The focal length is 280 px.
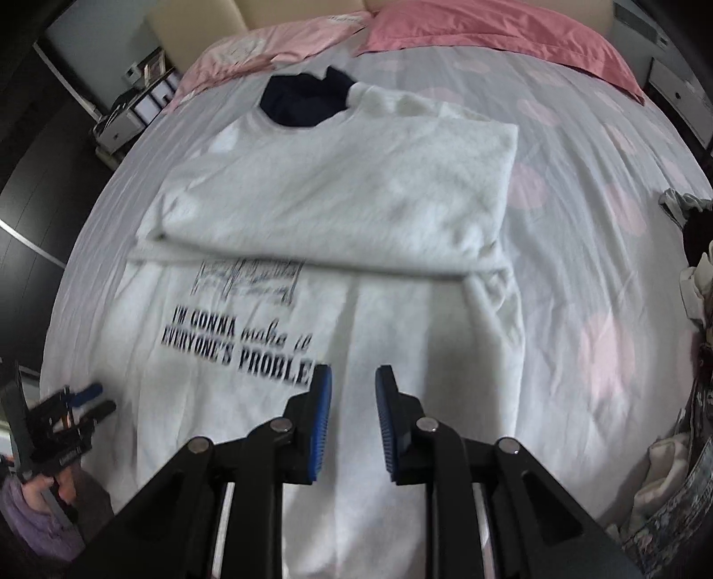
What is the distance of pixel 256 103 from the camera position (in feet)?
1.419

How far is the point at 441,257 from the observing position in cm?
18.5

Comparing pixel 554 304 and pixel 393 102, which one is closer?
pixel 554 304

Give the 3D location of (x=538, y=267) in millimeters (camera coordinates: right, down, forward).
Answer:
(151, -26, 184)

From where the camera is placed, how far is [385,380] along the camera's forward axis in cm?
10.6

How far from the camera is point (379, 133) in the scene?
0.250 m

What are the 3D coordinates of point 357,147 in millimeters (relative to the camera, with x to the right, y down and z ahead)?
(6, -153, 247)

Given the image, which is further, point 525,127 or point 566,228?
point 525,127

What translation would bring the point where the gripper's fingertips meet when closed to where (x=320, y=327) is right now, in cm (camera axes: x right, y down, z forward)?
(-2.6, -1.4, 8.8)

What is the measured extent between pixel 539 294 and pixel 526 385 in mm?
71

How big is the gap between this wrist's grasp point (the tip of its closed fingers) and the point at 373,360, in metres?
0.073

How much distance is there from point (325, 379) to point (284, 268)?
160 mm

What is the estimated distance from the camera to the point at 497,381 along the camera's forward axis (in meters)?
0.170

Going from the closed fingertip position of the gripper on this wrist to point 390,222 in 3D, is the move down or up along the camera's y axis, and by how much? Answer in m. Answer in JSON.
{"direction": "up", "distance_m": 0.095}

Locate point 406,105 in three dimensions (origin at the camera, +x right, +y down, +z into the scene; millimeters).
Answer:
(64, -227, 259)

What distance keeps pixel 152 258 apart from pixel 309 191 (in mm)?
265

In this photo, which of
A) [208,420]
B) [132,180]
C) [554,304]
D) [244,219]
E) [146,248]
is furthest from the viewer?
[132,180]

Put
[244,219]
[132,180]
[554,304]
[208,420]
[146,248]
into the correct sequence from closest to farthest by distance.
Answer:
[554,304], [208,420], [244,219], [146,248], [132,180]

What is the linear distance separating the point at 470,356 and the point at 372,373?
0.241 ft

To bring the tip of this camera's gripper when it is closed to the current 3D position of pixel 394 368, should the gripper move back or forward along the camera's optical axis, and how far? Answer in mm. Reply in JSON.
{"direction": "forward", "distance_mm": 65}

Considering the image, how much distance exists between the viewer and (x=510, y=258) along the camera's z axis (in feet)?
0.635

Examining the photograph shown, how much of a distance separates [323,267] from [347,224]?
0.148 ft

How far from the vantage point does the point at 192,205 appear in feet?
0.940

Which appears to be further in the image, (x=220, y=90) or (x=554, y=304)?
(x=220, y=90)

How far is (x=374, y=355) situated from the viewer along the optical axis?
201 millimetres

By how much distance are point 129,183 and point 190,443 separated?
811 mm

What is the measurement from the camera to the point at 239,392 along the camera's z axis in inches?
8.66
